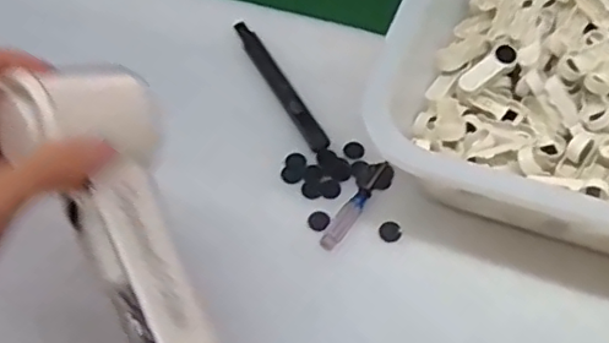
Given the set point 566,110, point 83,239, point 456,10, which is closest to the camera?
point 83,239

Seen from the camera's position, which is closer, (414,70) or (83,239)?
(83,239)

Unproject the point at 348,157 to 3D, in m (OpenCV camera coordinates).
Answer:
(0.032, -0.010, 0.482)

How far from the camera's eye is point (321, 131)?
1.596ft

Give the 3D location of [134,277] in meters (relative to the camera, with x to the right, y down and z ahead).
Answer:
(-0.077, 0.049, 0.318)

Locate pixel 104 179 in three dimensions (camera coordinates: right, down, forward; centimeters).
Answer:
(-9.3, 0.4, 33.0)

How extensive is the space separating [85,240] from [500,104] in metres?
0.283

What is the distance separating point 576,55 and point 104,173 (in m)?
0.307

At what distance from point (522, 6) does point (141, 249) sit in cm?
32.1

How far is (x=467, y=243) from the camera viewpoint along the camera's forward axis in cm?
44.8

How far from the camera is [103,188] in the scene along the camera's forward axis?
331 mm

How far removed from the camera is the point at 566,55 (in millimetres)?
445

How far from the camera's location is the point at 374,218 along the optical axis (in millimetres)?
448

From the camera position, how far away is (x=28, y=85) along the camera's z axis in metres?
0.320

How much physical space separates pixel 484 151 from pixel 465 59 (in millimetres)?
86

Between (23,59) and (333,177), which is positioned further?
(333,177)

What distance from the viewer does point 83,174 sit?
0.324 meters

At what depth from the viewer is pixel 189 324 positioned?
32.6cm

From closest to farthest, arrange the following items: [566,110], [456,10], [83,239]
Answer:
[83,239] < [566,110] < [456,10]

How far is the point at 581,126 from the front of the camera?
0.435m

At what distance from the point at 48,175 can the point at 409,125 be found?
23.3 centimetres

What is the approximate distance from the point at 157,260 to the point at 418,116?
209 mm
